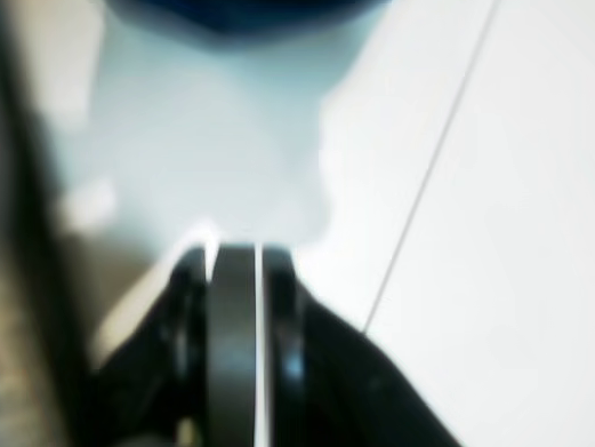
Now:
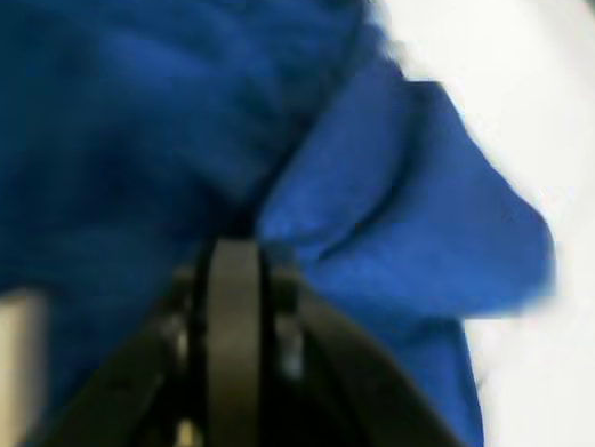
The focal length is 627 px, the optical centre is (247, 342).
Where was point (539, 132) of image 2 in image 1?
out of view
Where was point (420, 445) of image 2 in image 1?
on the gripper
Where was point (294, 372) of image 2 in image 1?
on the gripper
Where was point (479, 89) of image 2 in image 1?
out of view
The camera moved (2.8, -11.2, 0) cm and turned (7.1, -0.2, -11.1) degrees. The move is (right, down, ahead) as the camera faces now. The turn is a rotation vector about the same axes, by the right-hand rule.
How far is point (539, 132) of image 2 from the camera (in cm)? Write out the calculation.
Same point in image 1: out of view, so can't triangulate
Depth: about 26.6 cm
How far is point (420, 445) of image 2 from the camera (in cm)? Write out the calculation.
Same point in image 1: it moves with the camera, so can't triangulate
Depth: about 7.3 cm
